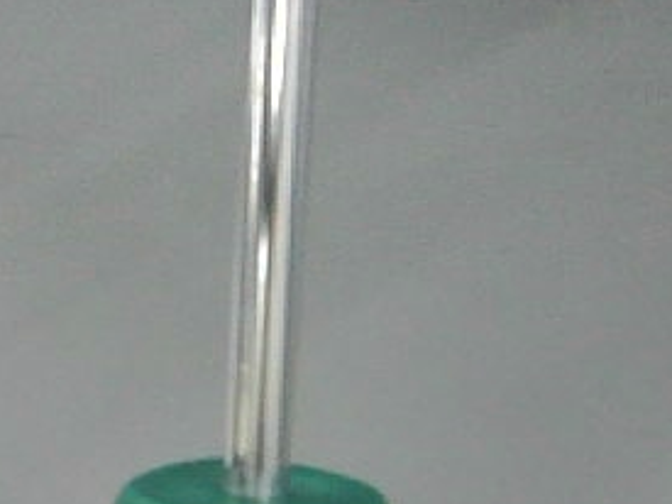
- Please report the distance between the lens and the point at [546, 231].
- 1.76 m
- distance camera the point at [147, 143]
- 1.98 m
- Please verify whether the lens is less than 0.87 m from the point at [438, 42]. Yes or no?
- no
